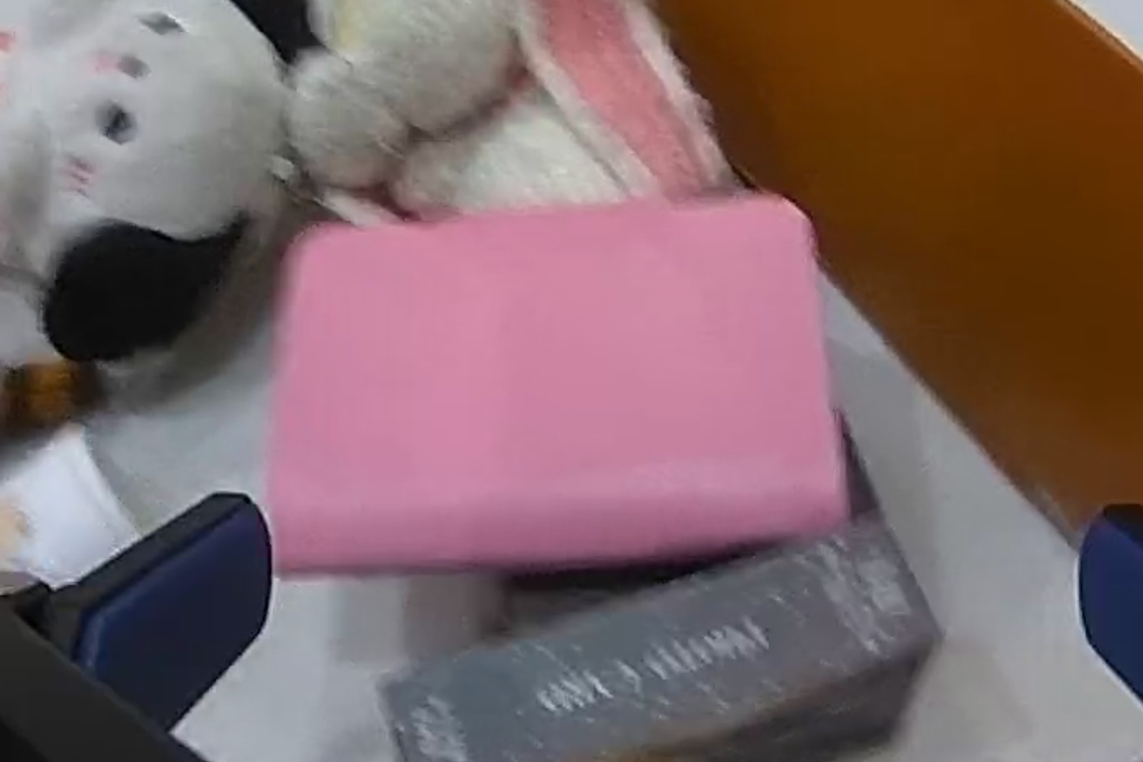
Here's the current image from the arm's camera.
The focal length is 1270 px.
(1) Moving the dark card box @ (670, 676) toward the empty orange box @ (1037, 152): is that a move to the left or to the right in this view?
Solution: right
(2) Is the empty orange box @ (1037, 152) found to the left or right of the pink pouch in this wrist-cam image?
Solution: right
(3) From what you can see on screen, is the pink pouch up or down from the empty orange box @ (1037, 152)?
Solution: down
(4) For the empty orange box @ (1037, 152) to reach the dark card box @ (670, 676), which vertical direction in the image does it need to move?
Solution: down
